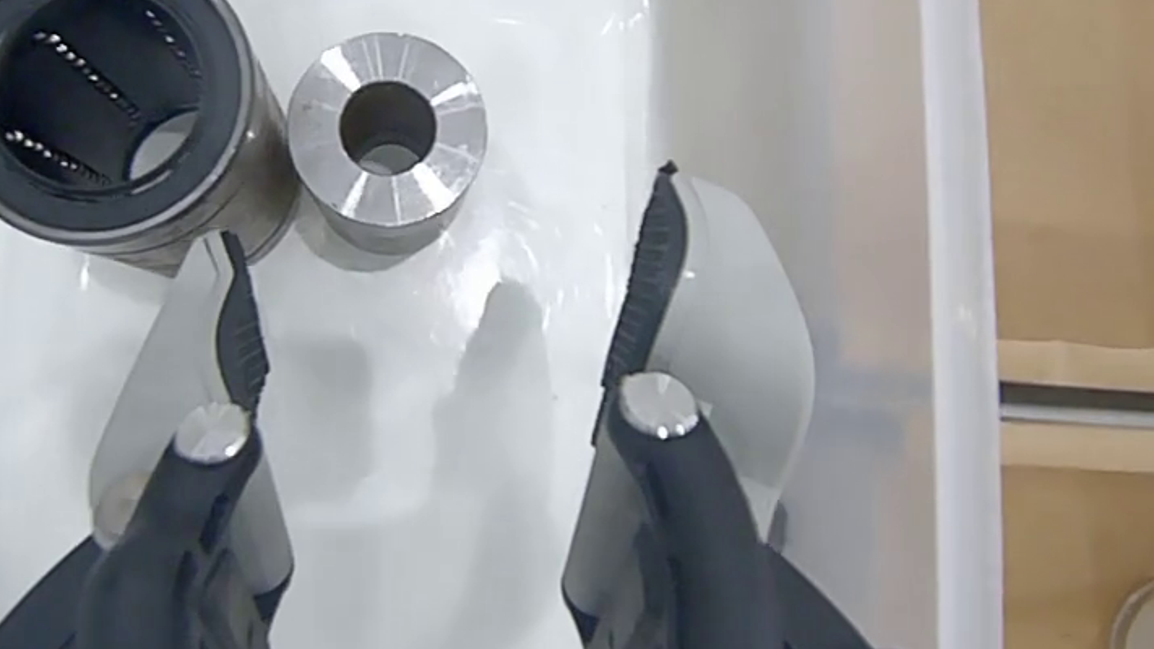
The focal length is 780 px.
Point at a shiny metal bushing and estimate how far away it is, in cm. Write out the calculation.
Location: (387, 120)
Endpoints: (314, 64), (457, 206)
Apparent size = sqrt((457 - 314)^2 + (206 - 64)^2) = 202 px
Physical size ≈ 3.9 cm
Distance = focal length * physical size / apparent size = 780 * 3.9 / 202 = 15.1 cm
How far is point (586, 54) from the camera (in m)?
0.208
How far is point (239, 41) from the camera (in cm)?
12.8
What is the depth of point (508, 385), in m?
0.195
